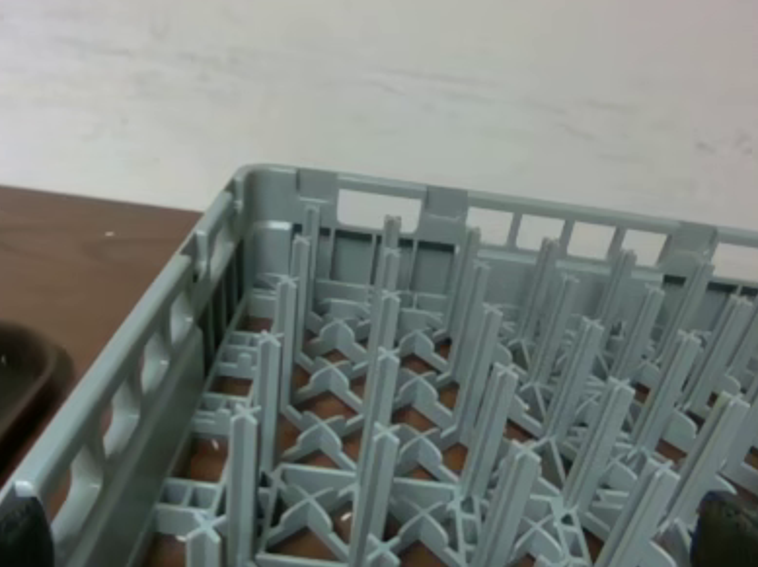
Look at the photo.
Operator: Horizontally in the frame, is the rack at (536, 419) to the right or left of the hand?
Robot: right
Operator: If we drive the gripper forward 20 inches, do the fingertips stop short of the point where they'd be even with the rack at (536, 419)? Write 1 for yes and 0 for no.
Robot: 0
